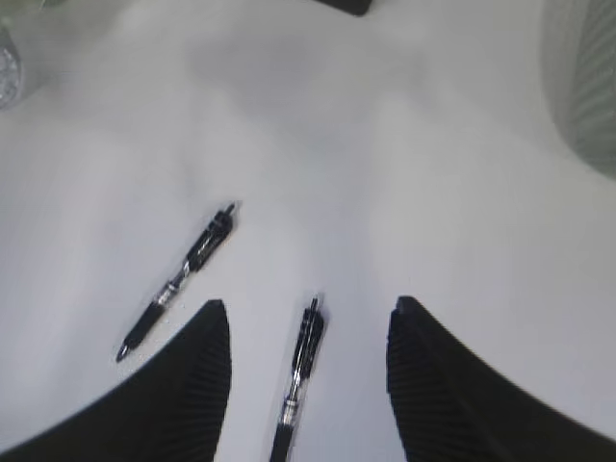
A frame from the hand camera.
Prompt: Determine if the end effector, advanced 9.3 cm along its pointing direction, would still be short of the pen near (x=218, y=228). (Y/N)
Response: Y

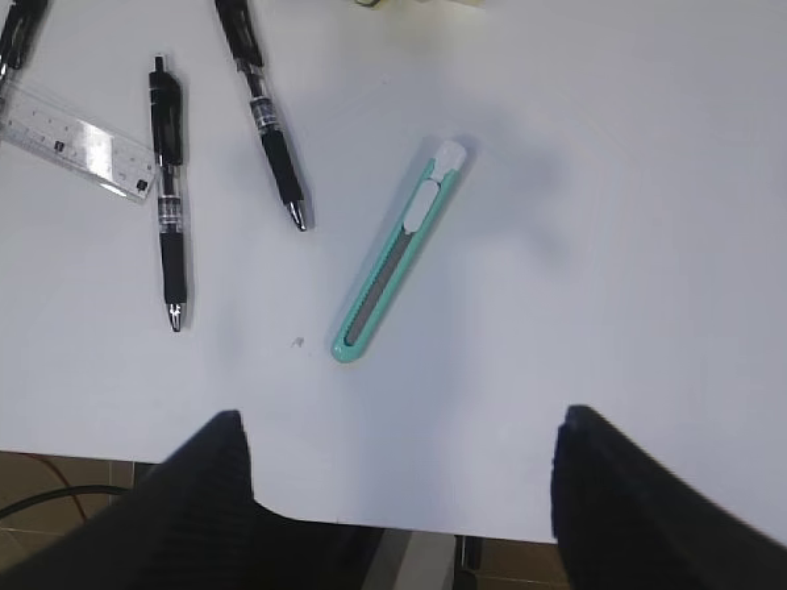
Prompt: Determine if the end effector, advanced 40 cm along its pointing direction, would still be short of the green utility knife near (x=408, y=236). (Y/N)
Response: N

